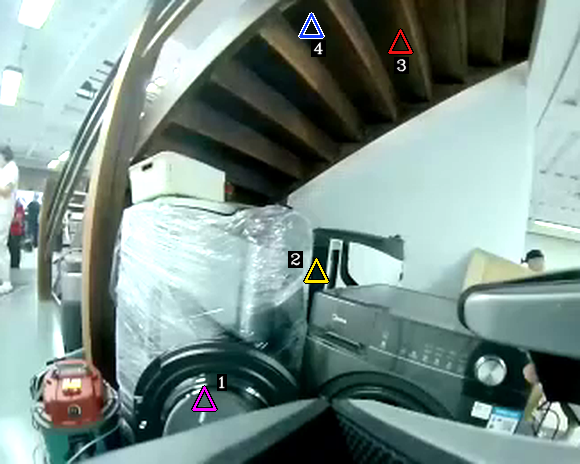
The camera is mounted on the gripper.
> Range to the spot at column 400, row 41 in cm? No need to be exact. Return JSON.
{"estimate_cm": 120}
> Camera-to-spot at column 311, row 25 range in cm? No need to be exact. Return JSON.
{"estimate_cm": 106}
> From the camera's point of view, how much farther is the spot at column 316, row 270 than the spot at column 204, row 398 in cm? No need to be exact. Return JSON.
{"estimate_cm": 88}
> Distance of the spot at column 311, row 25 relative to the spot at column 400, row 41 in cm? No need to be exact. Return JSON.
{"estimate_cm": 49}
